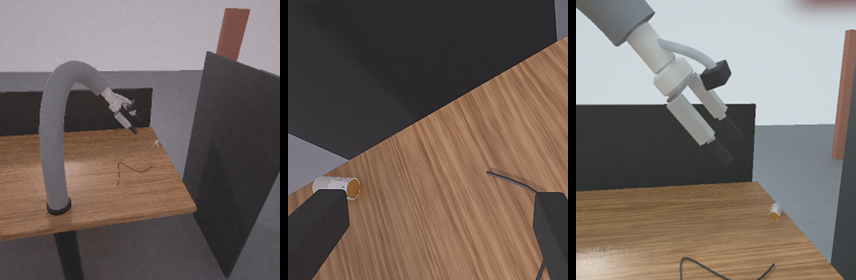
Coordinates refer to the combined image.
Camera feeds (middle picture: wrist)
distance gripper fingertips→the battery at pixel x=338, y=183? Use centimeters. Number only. 30.0
